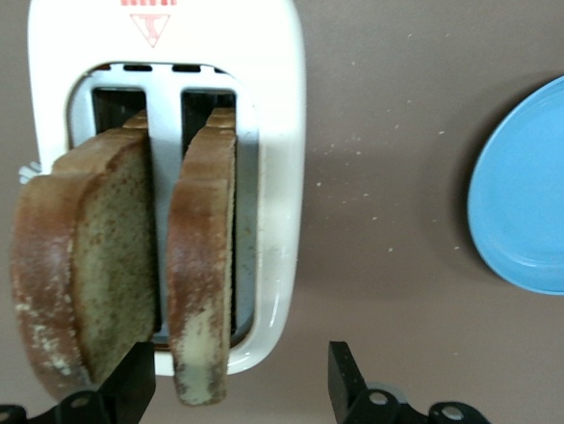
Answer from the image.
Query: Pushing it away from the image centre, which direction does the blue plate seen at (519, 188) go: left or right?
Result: Right.
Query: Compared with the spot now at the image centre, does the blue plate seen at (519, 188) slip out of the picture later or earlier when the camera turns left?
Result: Earlier.
